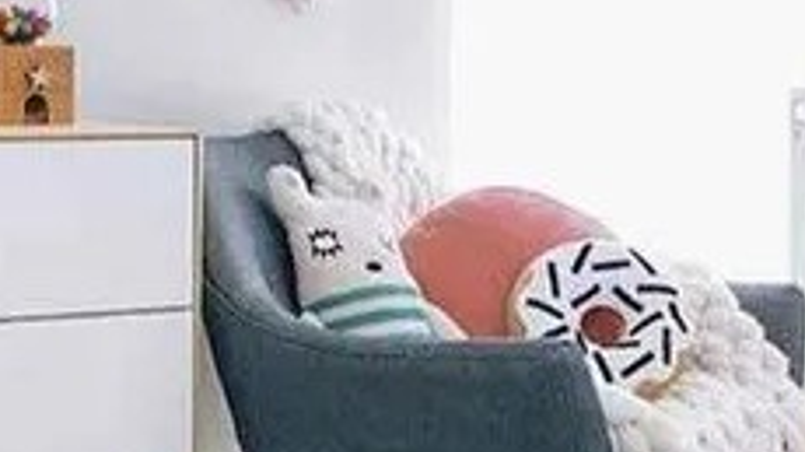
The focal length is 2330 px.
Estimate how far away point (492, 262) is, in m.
3.148
